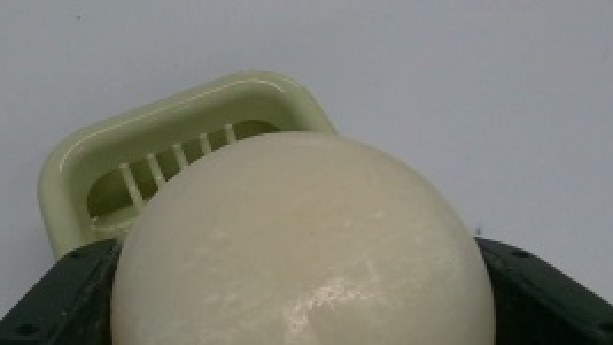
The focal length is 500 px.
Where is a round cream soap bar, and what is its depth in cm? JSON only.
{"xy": [304, 307], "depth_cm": 7.1}
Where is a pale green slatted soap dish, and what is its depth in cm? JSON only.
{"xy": [118, 159], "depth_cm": 14.9}
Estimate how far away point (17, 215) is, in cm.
16.9
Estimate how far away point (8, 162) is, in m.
0.18
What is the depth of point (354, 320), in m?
0.07
